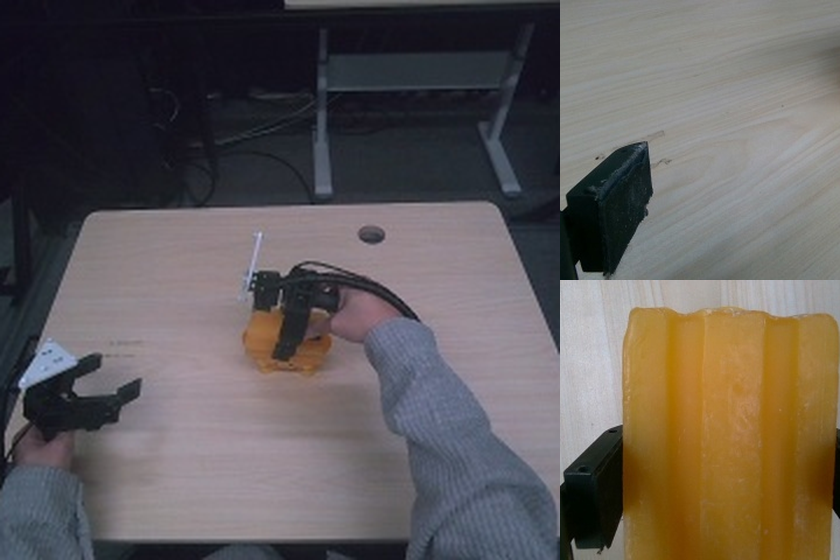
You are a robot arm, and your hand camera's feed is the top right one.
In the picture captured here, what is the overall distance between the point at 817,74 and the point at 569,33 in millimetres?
278

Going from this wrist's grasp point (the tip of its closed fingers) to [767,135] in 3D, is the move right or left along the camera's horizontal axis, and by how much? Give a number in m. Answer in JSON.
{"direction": "right", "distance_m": 0.032}

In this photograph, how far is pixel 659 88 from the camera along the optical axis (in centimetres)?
23.7

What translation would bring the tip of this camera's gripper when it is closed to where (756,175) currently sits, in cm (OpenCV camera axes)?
(1.8, 1.7, 6.3)

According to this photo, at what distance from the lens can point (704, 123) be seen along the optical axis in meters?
0.21

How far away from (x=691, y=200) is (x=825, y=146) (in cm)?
11.4

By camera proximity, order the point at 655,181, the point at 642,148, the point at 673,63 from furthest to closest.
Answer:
1. the point at 673,63
2. the point at 655,181
3. the point at 642,148

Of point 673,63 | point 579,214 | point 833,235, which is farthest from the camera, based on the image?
point 673,63

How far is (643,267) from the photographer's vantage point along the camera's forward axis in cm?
13.8

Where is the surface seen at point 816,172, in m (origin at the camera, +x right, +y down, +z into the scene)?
(0.085, 0.023, 0.176)

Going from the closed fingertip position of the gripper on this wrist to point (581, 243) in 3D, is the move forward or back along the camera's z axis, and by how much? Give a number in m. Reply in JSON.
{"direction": "back", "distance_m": 0.043}

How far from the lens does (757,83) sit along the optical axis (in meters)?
0.24

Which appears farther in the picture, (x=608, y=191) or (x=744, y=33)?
(x=744, y=33)

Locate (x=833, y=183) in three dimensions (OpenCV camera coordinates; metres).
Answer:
(0.094, 0.031, 0.169)

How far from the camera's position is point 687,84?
241 millimetres

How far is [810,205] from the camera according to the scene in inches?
6.25

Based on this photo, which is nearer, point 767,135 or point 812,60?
point 767,135

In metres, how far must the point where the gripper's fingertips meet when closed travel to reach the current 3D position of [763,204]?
0.06

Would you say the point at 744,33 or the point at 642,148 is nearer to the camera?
the point at 642,148

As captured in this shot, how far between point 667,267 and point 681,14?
1.025 ft

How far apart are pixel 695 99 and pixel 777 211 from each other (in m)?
0.12

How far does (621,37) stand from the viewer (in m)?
0.30

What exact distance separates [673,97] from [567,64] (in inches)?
4.51

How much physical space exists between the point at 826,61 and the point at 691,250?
0.25 meters

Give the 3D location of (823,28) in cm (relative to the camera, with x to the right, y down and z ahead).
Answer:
(16.8, -15.2, 32.7)

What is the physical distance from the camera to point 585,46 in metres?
0.28

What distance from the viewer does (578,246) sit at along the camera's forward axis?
0.07 metres
